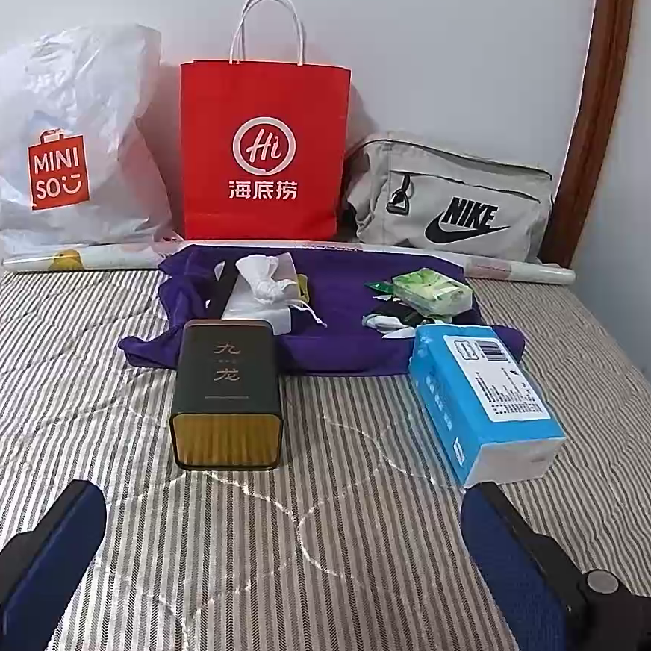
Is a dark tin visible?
Yes

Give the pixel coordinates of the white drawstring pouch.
<260, 287>

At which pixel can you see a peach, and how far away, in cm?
Not visible

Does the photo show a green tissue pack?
Yes

